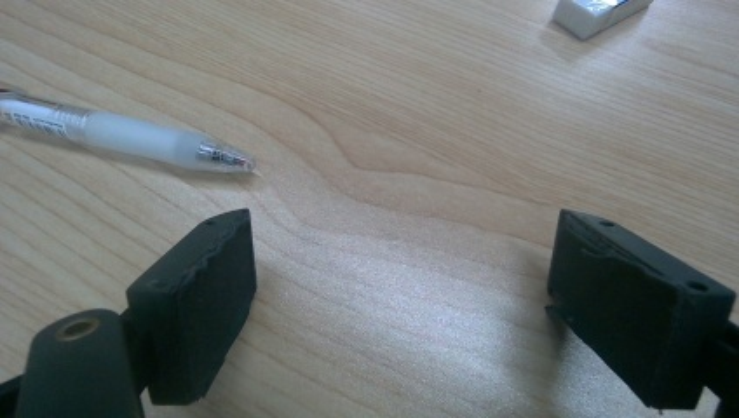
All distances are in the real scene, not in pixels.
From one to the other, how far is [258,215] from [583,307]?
3.41 inches

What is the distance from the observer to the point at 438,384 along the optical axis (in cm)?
9.1

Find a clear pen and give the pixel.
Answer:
[122,133]

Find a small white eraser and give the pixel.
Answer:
(600,13)

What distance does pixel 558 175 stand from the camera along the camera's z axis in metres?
0.119

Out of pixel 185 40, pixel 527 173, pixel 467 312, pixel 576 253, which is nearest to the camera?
pixel 576 253

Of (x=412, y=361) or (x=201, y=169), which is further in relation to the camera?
(x=201, y=169)

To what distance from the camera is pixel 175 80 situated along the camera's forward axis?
0.140 m

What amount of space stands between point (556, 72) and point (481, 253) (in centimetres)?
8.2

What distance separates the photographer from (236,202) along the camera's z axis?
115 millimetres

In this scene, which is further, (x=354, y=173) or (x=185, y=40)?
(x=185, y=40)

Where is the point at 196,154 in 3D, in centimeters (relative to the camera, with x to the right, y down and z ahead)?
(-5.2, -1.6, 11.3)

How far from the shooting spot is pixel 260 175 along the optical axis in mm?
120

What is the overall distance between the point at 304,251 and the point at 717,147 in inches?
5.45

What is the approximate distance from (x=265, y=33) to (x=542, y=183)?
0.392 feet

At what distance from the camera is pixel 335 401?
89 mm

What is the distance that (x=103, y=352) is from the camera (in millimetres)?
51

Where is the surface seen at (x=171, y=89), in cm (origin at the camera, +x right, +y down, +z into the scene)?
(-7.2, -4.3, 13.8)

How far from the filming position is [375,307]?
100 mm
